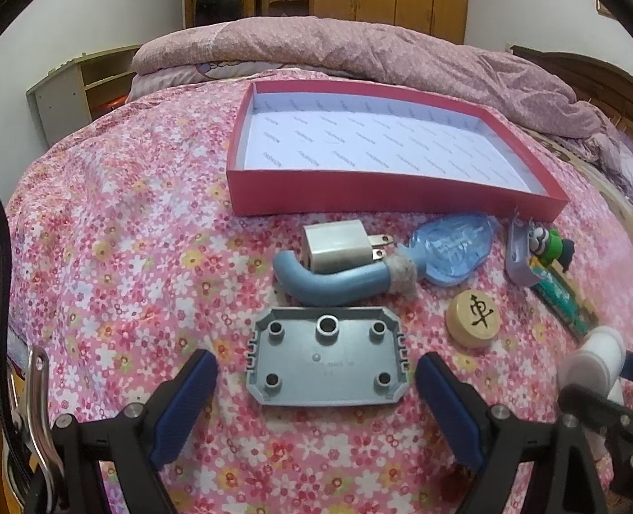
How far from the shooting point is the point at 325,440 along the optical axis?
93mm

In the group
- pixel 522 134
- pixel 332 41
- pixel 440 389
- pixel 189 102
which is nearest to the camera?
pixel 440 389

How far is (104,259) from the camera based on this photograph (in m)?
0.126

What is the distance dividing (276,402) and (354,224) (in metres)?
0.087

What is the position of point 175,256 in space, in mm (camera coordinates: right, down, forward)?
(-78, -2, 139)

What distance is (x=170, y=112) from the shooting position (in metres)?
0.253

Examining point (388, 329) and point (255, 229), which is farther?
point (255, 229)

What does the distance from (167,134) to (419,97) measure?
27.2 centimetres

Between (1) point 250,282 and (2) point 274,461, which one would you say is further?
(1) point 250,282

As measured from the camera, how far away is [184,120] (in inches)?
9.51

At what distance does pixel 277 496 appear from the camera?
0.077 meters

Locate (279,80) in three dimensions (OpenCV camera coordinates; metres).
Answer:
(-0.037, -0.180, 0.238)

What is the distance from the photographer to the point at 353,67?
620 millimetres

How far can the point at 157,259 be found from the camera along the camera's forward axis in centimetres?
13.9

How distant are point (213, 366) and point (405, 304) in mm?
95

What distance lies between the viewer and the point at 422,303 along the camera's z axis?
133mm

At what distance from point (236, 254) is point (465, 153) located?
0.238 metres
